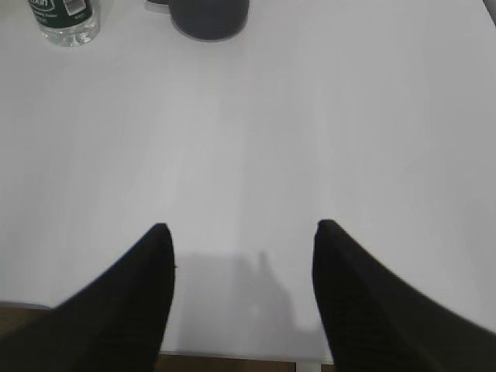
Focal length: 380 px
Measured left/right from the fingertips, the dark green label near (52, 13) sits 174 millimetres to the left.
In the wrist camera image, pointing straight at the dark green label near (52, 13) requires the gripper to move up.
Along the camera's viewing axis, the dark green label near (52, 13) is 357 millimetres out.
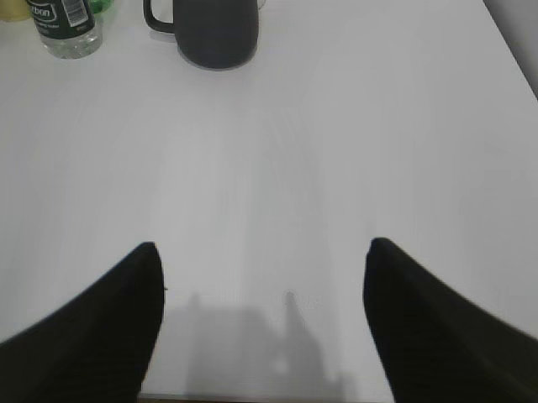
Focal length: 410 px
Measured left/right from the fingertips, the dark green label near (59, 18) sits 182 millimetres to the left.
In the wrist camera image, pointing straight at the dark green label near (59, 18) requires the gripper to move up.
Along the camera's viewing axis, the dark green label near (59, 18) is 377 millimetres out.
